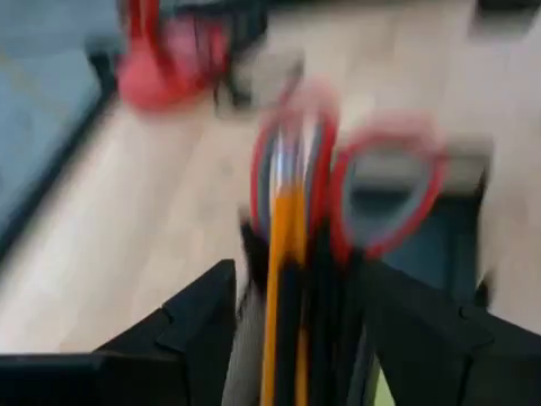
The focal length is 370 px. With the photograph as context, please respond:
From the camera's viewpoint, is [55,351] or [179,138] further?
[179,138]

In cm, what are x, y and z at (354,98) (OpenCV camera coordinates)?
(7.9, -9.9, 34.9)

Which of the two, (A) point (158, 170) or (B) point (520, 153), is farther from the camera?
(A) point (158, 170)

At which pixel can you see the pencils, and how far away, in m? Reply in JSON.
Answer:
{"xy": [281, 259], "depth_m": 0.108}

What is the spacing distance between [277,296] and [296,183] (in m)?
0.04

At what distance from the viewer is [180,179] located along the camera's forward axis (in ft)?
1.14

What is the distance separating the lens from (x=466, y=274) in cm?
22.8

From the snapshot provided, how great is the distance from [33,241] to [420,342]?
38.9 cm

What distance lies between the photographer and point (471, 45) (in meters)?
0.35

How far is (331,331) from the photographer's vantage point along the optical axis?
4.58 inches

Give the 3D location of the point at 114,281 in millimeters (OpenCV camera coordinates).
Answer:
(-131, 65, 300)

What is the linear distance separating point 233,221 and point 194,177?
0.235ft

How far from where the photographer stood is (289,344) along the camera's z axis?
0.11 meters

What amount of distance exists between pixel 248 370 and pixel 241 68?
1.082 ft

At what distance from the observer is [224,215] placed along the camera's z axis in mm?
309

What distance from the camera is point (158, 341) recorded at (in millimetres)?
61

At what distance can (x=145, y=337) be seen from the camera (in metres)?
0.06
